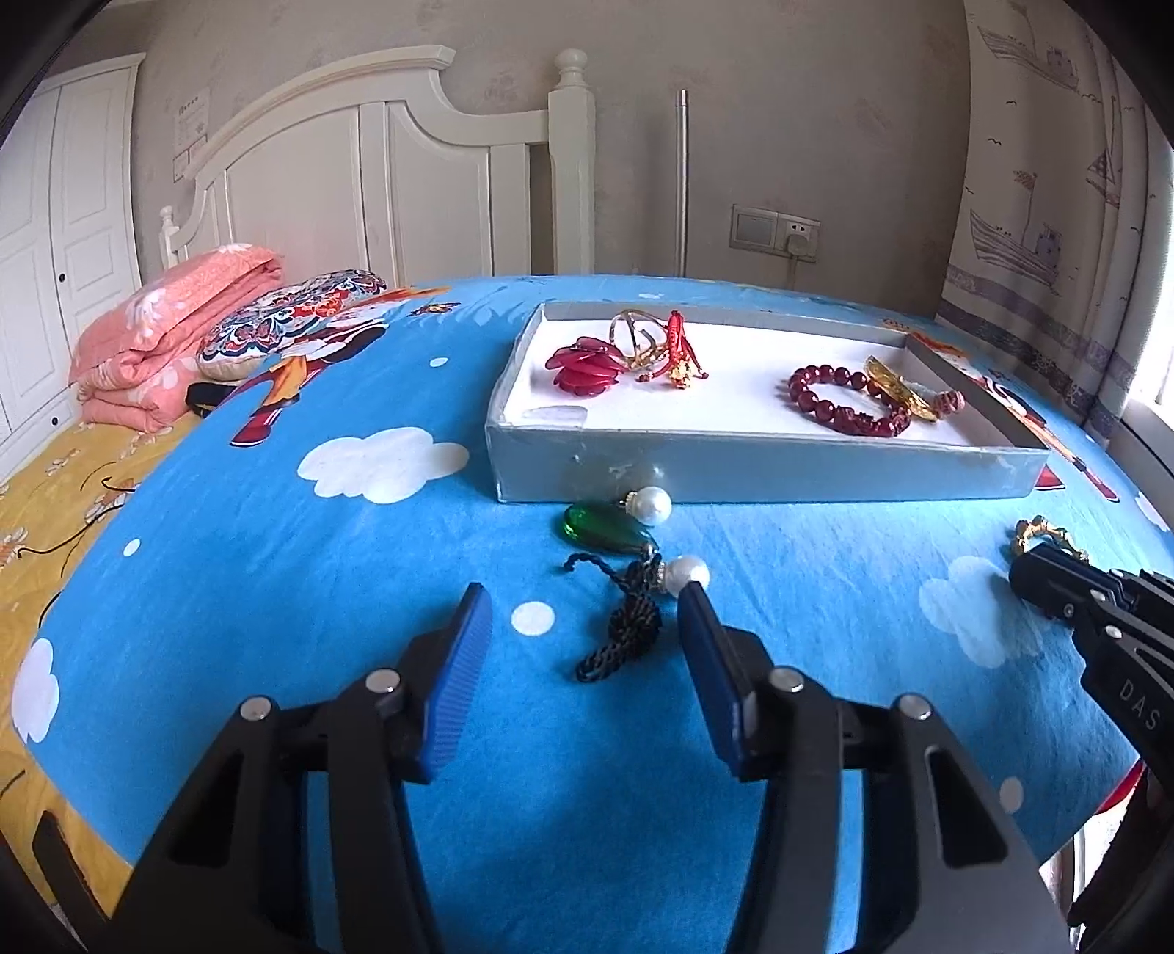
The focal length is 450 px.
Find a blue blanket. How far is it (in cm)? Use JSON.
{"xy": [585, 820], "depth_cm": 8.1}
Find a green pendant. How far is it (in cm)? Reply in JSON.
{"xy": [605, 528], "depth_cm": 15.2}
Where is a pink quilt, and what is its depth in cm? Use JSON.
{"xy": [226, 279], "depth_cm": 73.1}
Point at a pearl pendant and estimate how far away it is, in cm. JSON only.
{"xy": [650, 505], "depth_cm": 15.5}
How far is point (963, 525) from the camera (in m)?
0.153
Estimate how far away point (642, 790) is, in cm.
8.7
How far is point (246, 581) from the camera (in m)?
0.133
